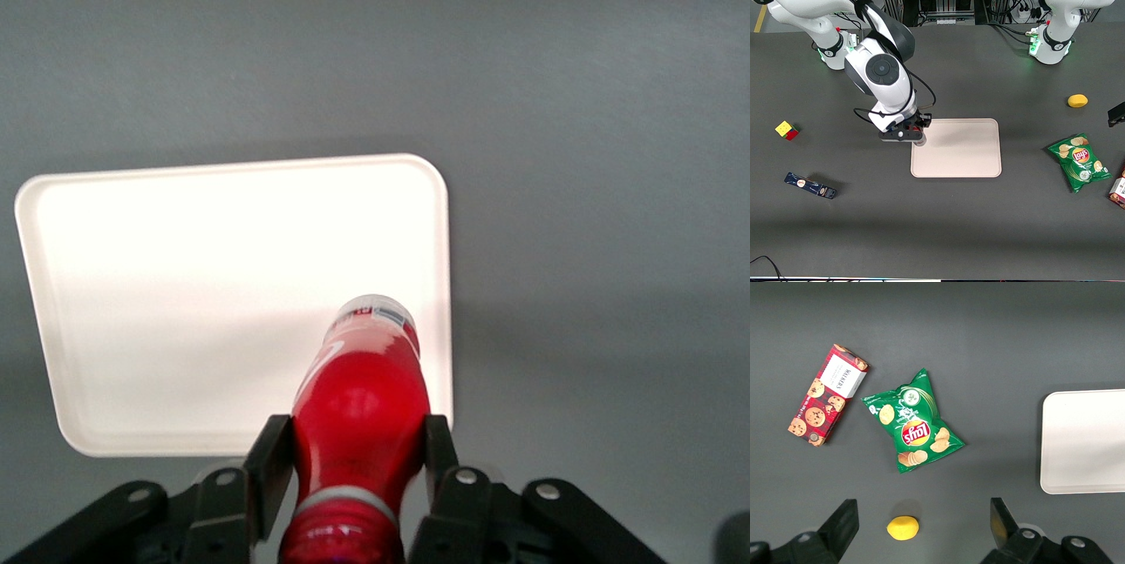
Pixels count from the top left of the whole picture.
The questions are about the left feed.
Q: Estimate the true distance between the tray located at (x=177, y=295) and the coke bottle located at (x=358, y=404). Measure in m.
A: roughly 0.326 m
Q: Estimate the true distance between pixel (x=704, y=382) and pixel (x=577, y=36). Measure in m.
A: roughly 0.325 m
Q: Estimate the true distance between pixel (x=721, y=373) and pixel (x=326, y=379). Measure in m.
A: roughly 0.417 m
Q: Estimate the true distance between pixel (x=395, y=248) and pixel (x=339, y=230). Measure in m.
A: roughly 0.052 m
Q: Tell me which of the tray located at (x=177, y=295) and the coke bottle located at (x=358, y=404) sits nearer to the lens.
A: The closer one is the coke bottle.
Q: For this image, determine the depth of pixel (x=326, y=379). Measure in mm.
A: 157 mm, roughly.
